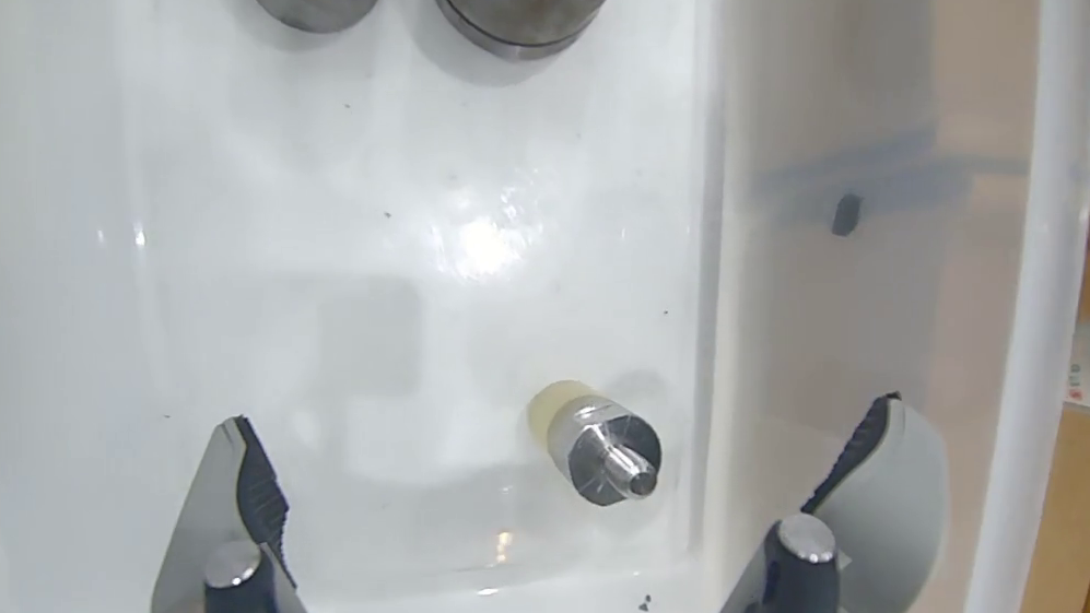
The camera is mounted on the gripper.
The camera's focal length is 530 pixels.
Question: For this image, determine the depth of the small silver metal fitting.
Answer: I'd say 128 mm.

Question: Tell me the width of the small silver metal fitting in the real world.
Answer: Best guess: 23 mm.

